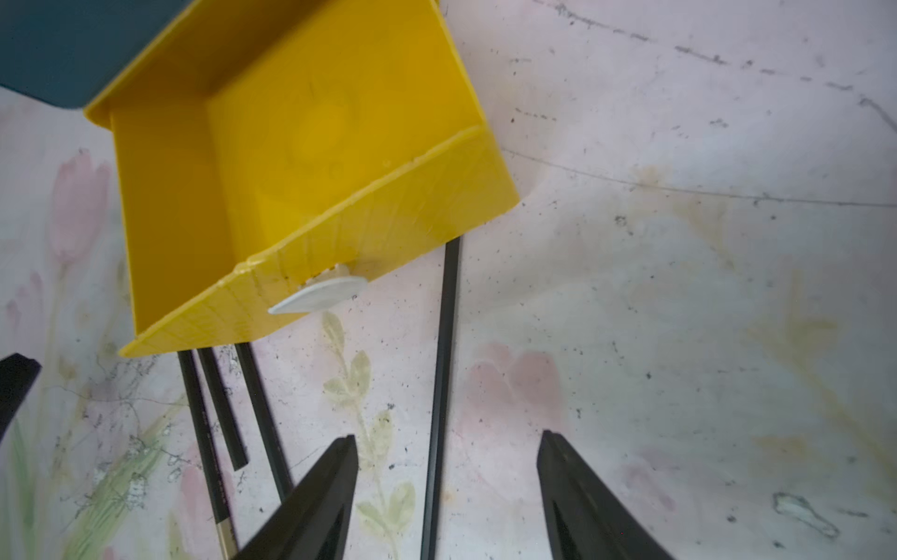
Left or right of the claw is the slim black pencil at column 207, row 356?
left
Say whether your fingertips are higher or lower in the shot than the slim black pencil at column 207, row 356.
lower
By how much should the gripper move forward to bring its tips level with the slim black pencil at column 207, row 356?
4 in
